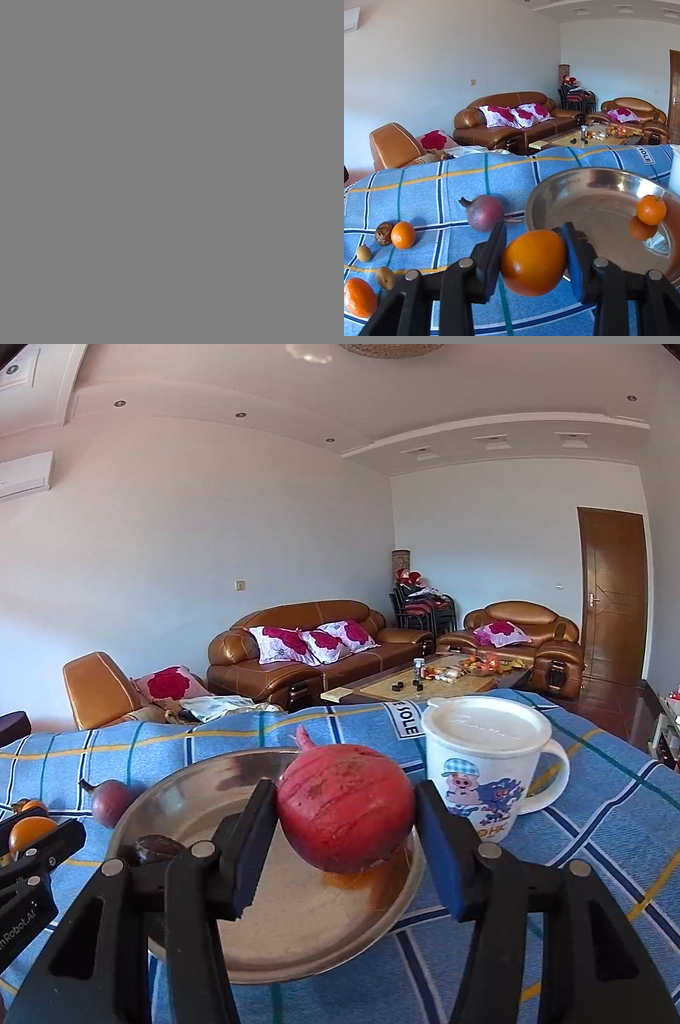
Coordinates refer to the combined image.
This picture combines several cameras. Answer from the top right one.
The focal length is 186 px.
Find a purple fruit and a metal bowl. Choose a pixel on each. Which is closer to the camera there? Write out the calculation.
Purple fruit: at (486, 213), depth ≈ 21.5 cm
Metal bowl: at (599, 198), depth ≈ 28.1 cm
Compare the depths: 21.5 < 28.1
Answer: purple fruit
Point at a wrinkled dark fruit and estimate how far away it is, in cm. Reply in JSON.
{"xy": [384, 233], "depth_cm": 19.6}
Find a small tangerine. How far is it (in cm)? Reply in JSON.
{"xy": [651, 209], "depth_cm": 21.4}
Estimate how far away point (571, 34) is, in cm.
339.0
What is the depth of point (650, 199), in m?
0.222
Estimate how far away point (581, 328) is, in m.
0.119
